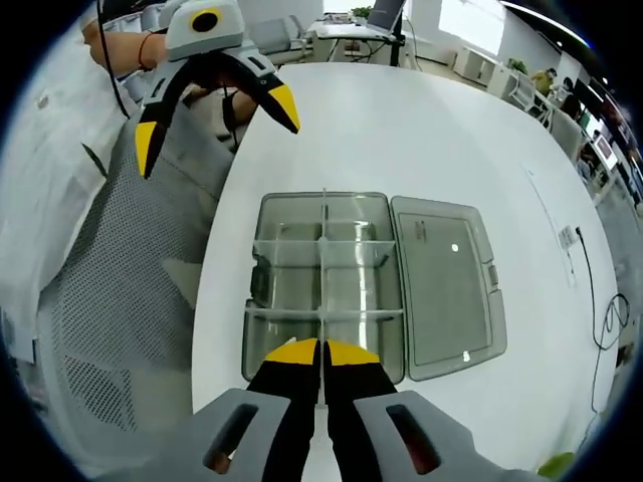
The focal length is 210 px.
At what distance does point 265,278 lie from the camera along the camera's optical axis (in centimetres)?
18.7

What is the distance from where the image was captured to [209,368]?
6.51 inches

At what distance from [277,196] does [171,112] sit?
5.46 inches

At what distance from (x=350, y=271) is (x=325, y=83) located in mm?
467

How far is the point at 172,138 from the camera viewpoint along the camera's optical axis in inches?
7.87

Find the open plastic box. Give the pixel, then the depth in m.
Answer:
(322,282), 0.197 m

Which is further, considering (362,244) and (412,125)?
(412,125)

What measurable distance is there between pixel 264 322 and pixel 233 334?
3.7cm

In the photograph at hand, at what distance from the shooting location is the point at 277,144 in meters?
0.30

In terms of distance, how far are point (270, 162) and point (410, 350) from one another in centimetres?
28.2

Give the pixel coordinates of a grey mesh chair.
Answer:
[111, 300]

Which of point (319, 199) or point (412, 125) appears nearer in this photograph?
point (319, 199)

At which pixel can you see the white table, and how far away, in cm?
(423, 131), 31.2 cm

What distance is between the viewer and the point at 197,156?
24.1 centimetres

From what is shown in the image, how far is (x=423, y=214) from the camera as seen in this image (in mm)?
199

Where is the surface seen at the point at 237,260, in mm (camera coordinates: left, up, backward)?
(91, -16, -216)

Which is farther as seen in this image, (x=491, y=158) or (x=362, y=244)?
(x=491, y=158)

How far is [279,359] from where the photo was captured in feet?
0.27

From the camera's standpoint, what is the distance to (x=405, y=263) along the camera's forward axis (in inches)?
6.58

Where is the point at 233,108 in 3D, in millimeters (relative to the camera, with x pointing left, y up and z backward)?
(420, 647, -789)
